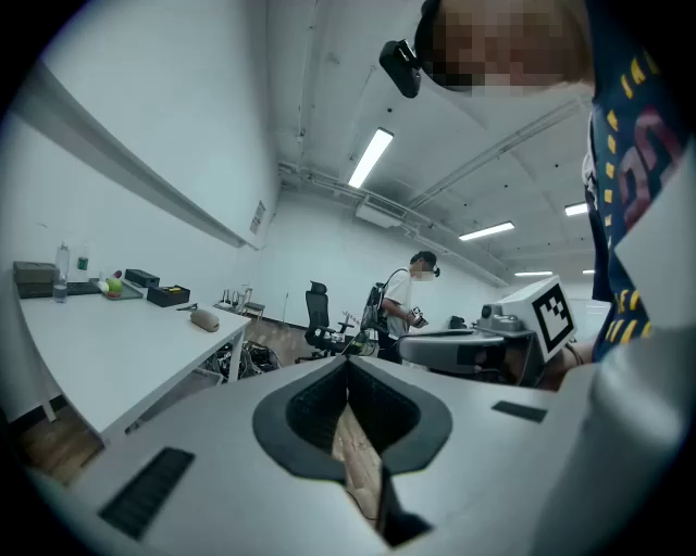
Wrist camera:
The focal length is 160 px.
- Tell me the distance from the viewpoint to pixel (x=320, y=211).
- 3.50 m.
- Which lies at a shorter distance from the camera: the case at (x=204, y=320) or pixel (x=334, y=159)?
- The case at (x=204, y=320).
- Guess how far pixel (x=370, y=213) is from the lens.
- 3.21 m.
- What's the distance to pixel (x=209, y=239) from the camera position?
- 1.57 m.
- what is distance of pixel (x=390, y=229) to the camera
- 3.90 m.
